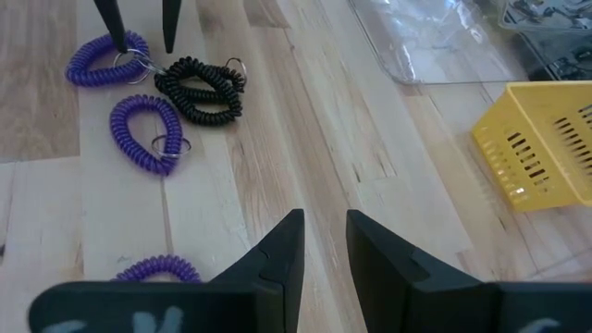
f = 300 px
Hey, could you tell me where the black coil sits relative to the gripper camera? Give me x, y, z in centimeters, with the axes defined as x right, y down, z forward.
[-5.3, -6.3, 21.1]
